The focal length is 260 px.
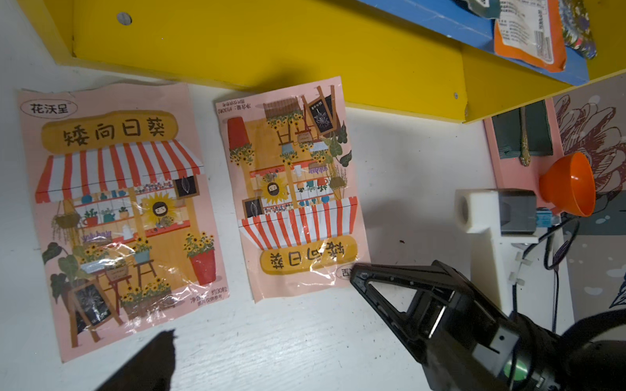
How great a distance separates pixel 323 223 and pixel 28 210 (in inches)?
8.20

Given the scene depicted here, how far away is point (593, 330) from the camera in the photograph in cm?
18.8

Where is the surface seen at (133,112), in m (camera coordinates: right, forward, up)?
(-0.137, 0.196, 0.059)

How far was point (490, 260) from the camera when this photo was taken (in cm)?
20.5

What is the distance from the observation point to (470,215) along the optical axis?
0.204 meters

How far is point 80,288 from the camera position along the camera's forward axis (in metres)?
0.176

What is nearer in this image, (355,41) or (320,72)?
(320,72)

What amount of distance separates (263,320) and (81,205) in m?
0.166

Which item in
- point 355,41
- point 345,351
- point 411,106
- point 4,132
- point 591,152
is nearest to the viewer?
point 4,132

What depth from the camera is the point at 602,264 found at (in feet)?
1.955

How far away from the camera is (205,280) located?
0.218 m

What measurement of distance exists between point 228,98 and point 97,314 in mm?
188

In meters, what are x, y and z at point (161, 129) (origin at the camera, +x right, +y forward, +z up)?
(-0.122, 0.207, 0.049)

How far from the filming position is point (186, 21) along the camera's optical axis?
22.0 cm

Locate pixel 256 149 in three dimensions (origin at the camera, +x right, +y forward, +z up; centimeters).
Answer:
(-5.1, 23.3, 3.9)

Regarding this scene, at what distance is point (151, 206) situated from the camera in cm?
20.1

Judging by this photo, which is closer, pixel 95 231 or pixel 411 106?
pixel 95 231

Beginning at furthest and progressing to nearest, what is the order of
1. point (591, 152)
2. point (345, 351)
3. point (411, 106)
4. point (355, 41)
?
point (591, 152), point (411, 106), point (355, 41), point (345, 351)

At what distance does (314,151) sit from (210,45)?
0.416ft

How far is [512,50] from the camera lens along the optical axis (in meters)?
0.215

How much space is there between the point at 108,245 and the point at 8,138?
0.089m

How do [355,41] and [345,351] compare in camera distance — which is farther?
[355,41]

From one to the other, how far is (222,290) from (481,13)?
0.279m
